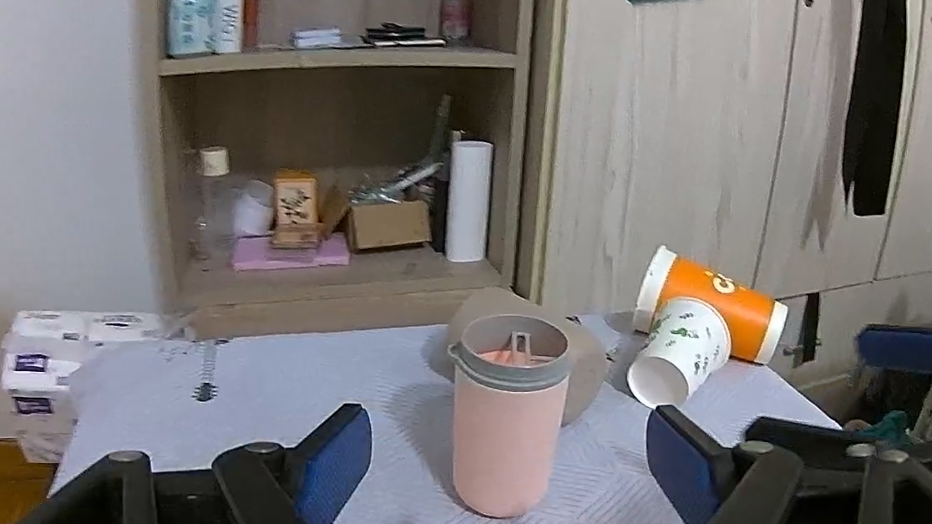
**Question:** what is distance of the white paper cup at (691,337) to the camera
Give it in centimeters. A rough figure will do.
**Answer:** 47cm

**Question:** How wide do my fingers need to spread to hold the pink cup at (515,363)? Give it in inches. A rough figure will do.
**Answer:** 2in

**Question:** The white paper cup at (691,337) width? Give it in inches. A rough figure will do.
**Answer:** 2in

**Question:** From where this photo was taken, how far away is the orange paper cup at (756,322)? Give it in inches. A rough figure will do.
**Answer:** 21in

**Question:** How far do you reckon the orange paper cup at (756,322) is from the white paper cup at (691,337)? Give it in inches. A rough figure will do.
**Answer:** 4in

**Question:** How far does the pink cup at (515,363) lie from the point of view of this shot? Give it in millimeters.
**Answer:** 341mm

